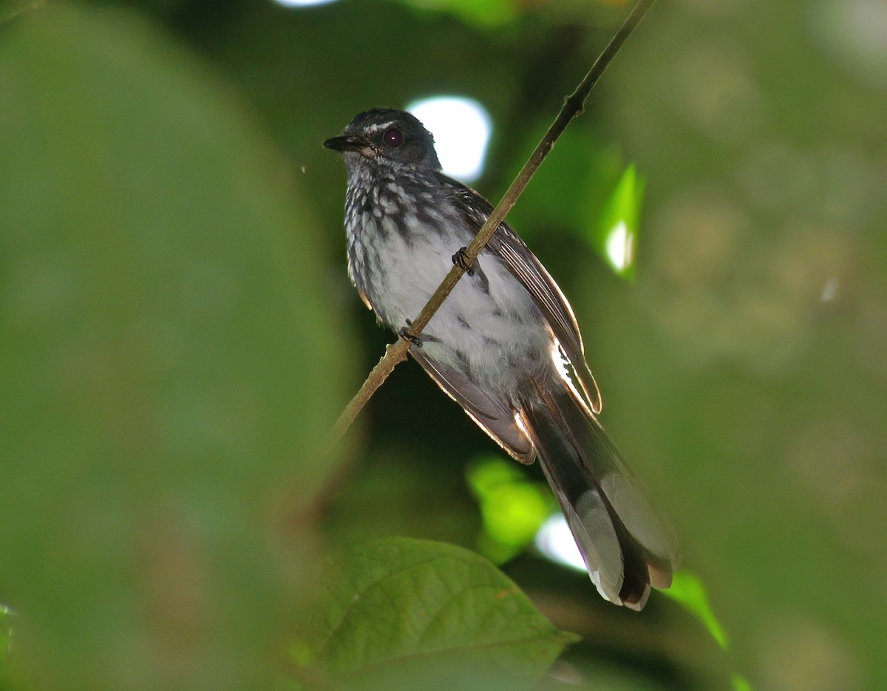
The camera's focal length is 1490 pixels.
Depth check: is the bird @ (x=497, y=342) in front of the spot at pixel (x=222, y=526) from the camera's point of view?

No.

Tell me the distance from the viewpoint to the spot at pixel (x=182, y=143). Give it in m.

0.178 meters from the camera.

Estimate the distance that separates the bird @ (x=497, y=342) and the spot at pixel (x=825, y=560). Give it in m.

Somewhere around 0.239 meters.

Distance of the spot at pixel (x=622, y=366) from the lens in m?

0.175 meters, roughly.

